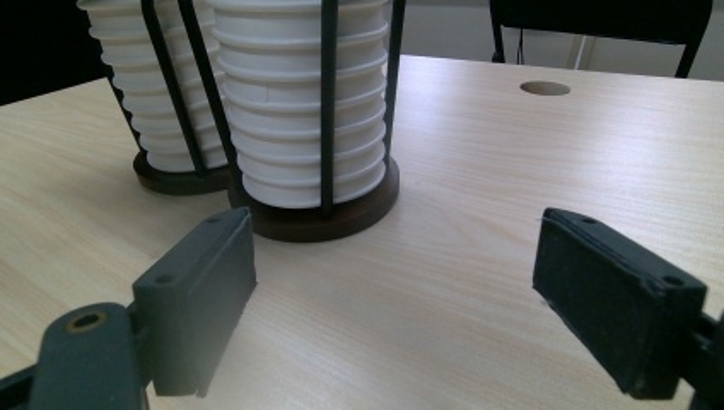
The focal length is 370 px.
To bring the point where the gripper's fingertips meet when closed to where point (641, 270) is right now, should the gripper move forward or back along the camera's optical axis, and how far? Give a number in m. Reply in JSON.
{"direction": "back", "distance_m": 0.043}

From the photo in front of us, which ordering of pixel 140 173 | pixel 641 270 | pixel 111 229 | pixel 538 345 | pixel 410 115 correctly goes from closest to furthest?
pixel 641 270
pixel 538 345
pixel 111 229
pixel 140 173
pixel 410 115

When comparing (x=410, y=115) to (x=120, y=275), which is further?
(x=410, y=115)

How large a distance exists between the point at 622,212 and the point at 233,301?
22.0 cm

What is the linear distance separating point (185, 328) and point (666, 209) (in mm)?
256

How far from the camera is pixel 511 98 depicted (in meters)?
0.375

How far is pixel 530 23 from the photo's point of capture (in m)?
0.910

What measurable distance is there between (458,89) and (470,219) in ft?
0.769

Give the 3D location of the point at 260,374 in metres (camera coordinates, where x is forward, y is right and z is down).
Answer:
(0.141, -0.039, 0.065)

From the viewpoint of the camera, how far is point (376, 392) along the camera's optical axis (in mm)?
133

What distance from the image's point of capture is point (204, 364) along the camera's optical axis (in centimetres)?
7.2

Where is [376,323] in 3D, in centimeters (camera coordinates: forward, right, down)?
(15.8, 0.6, 5.1)

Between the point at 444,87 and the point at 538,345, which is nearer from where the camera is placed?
the point at 538,345

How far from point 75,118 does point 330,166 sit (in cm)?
35.8

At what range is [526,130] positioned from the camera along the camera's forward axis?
310 mm

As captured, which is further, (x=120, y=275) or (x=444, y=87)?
(x=444, y=87)

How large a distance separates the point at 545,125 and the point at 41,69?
3.021 feet

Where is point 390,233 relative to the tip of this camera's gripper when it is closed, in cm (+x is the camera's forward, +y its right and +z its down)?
(9.4, 0.7, 0.9)

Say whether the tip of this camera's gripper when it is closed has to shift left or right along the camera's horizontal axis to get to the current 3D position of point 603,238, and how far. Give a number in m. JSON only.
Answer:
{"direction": "right", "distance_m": 0.044}

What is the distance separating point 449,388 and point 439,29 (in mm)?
1653

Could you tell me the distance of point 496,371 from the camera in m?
0.137

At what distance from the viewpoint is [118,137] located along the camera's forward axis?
338mm

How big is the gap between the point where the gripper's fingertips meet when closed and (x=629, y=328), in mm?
62

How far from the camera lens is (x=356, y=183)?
0.201m

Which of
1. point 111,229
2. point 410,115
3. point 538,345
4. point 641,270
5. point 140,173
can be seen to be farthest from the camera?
point 410,115

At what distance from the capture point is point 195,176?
24.8 cm

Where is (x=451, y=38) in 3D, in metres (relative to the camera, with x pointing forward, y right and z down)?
(1.540, 0.375, -0.692)
